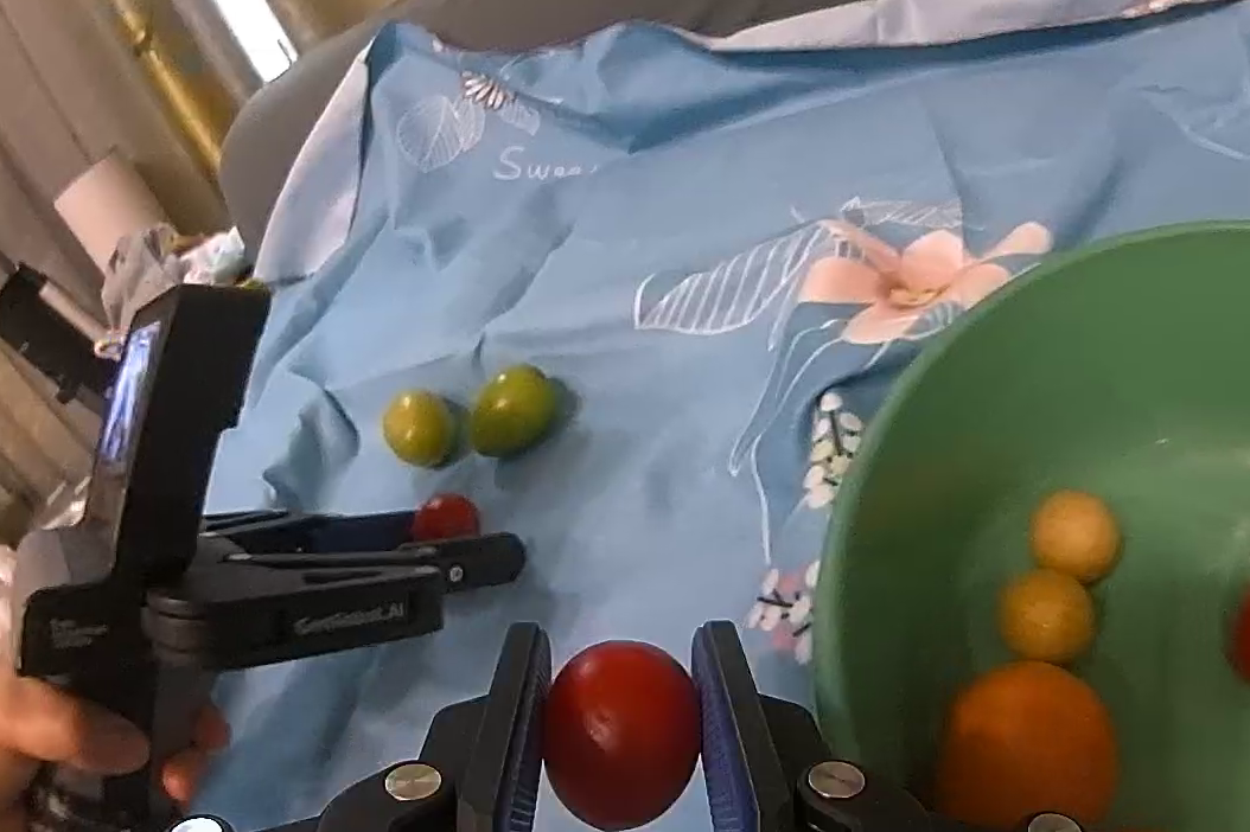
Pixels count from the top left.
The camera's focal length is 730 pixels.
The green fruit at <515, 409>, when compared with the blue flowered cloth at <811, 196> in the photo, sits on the left.
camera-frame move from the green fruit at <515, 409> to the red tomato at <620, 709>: 46 mm to the right, 57 mm down and 212 mm back
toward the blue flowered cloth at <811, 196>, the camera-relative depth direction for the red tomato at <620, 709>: farther
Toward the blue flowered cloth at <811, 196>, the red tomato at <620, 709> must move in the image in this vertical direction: up.
